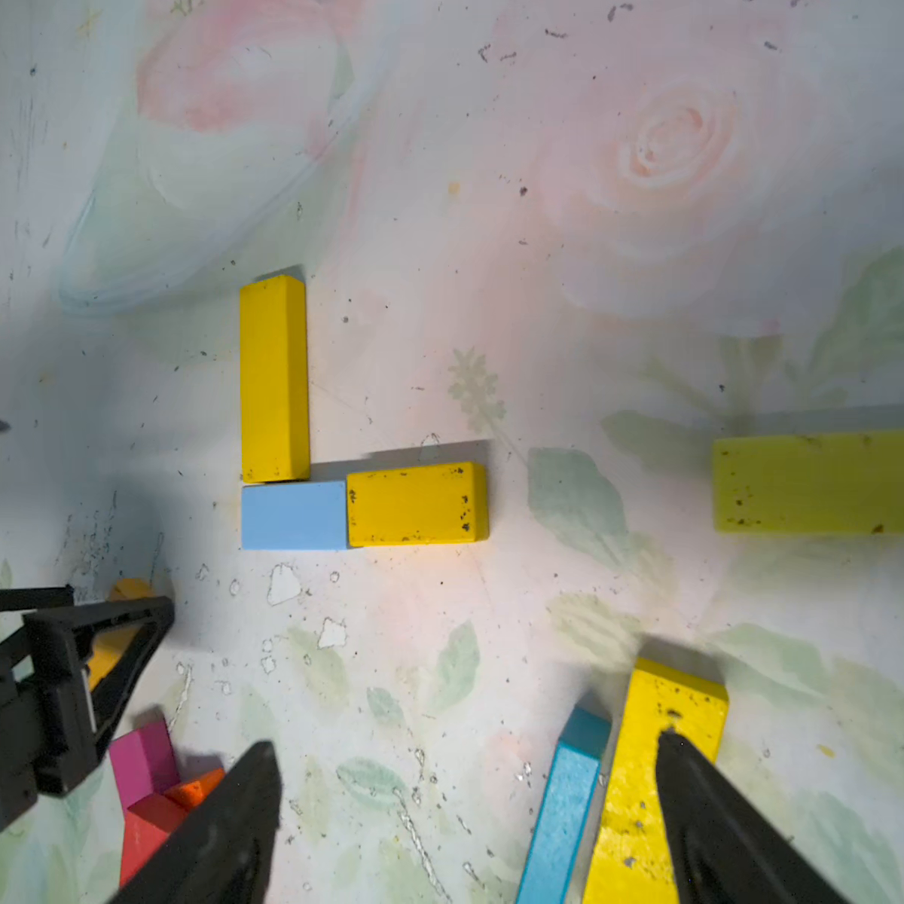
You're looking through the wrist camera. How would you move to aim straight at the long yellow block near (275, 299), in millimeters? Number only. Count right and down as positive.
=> (-85, -45)
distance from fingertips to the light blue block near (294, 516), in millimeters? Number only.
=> 155
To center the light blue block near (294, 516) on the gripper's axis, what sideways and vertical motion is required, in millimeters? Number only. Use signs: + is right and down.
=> (-72, 35)
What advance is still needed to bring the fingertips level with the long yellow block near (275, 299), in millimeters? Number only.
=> 185
